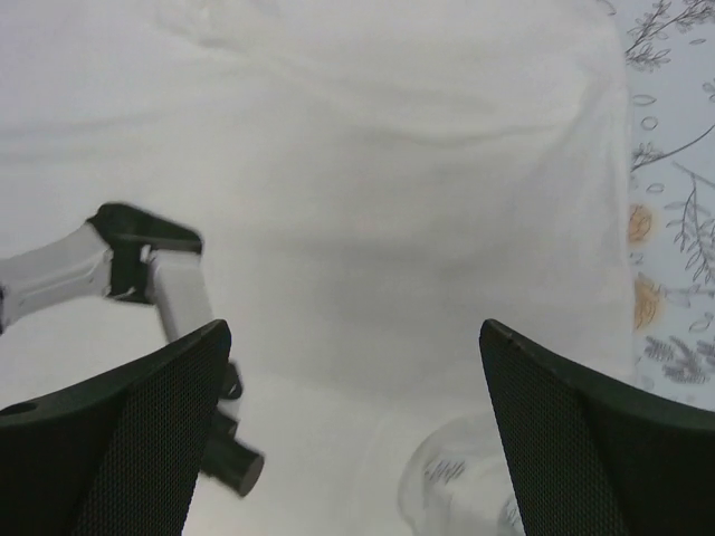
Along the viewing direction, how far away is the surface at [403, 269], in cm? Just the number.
23.8
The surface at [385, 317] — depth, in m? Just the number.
0.245
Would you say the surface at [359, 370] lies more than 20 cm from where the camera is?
yes
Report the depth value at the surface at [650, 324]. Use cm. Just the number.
21.7
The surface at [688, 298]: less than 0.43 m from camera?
yes
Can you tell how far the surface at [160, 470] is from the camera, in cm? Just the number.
9.7
